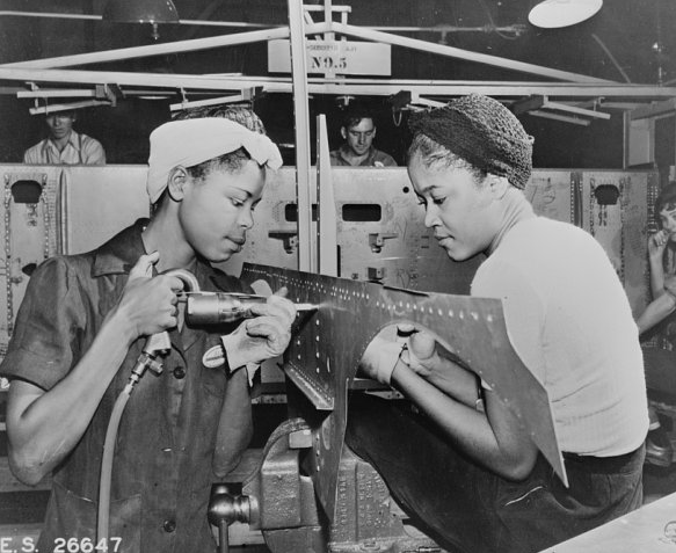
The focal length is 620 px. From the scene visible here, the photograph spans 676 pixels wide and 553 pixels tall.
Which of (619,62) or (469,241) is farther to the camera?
(619,62)

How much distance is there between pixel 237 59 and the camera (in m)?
2.03

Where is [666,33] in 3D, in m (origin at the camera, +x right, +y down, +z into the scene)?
(0.68, -0.50, 1.28)

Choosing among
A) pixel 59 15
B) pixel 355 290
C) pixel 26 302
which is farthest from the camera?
pixel 59 15

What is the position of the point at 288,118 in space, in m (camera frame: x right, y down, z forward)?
(-0.12, -0.37, 1.45)

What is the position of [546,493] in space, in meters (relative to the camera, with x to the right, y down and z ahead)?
(0.31, 0.32, 0.93)

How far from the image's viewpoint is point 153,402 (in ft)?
3.93

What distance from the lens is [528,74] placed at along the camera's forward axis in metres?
1.38

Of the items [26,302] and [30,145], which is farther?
[30,145]

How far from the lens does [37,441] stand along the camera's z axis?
107 cm

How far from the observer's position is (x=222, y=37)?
1.53 metres

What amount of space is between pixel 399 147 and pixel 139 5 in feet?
2.13

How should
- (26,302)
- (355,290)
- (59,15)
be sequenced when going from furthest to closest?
(59,15)
(26,302)
(355,290)

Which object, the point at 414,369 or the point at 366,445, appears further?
the point at 366,445

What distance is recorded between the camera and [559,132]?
3.88ft

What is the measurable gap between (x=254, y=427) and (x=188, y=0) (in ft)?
3.31

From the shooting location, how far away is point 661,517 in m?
0.95

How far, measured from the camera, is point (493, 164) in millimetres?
1006

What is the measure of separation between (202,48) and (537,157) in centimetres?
89

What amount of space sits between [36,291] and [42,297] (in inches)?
0.6

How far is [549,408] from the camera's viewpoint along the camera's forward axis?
0.75 meters

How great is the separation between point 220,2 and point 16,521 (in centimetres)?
127

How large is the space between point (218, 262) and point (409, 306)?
22.8 inches
